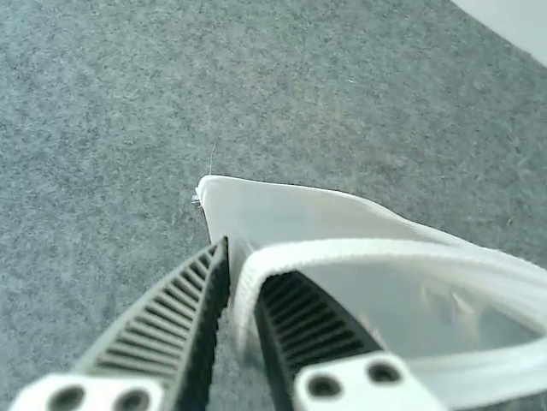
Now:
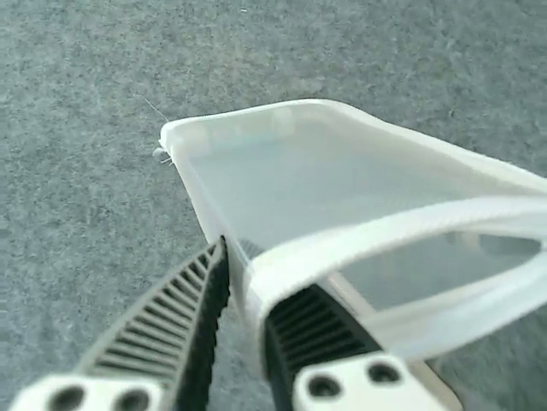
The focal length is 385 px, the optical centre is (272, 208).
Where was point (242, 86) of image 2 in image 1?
[333, 144]
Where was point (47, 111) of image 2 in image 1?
[162, 117]
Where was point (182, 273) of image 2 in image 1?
on the gripper
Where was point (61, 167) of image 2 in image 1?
[161, 168]
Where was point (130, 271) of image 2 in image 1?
hidden
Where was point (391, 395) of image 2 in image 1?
on the gripper
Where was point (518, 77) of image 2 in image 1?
out of view
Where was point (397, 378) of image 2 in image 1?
on the gripper
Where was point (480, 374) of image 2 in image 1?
out of view
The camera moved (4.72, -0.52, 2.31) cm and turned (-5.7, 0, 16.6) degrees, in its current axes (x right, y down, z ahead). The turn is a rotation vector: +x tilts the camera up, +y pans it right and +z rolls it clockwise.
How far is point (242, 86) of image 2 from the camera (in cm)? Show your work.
In image 1: (333, 144)
Lens distortion: small
Without the rotation = (333, 144) rotated by (5.7, 0, -16.6) degrees = (308, 89)
Parallax in x = 308 - 242 = 66 px
Pixels from centre = 308 - 272 = 36 px
Depth = (focal length * move right - pixels from centre * move ahead) / parallax = (385 * 4.72 - 36 * 2.31) / 66 = (1817.2 - 83.16) / 66 = 1734.04 / 66 = 26.3 cm
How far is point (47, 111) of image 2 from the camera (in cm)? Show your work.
In image 1: (162, 117)
Lens distortion: small
Without the rotation = (162, 117) rotated by (5.7, 0, -16.6) degrees = (132, 113)
Parallax in x = 132 - 47 = 85 px
Pixels from centre = 132 - 272 = -140 px
Depth = (focal length * move right - pixels from centre * move ahead) / parallax = (385 * 4.72 - (-140) * 2.31) / 85 = (1817.2 - (-323.4)) / 85 = 2140.6 / 85 = 25.2 cm
